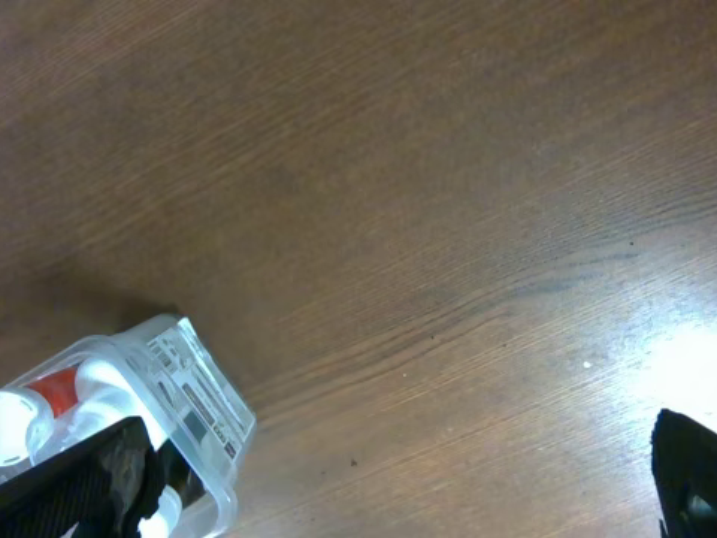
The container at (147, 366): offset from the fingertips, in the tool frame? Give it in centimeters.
13.3 to the left; 9.0 down; 14.8 forward

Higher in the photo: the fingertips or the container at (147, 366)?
the container at (147, 366)

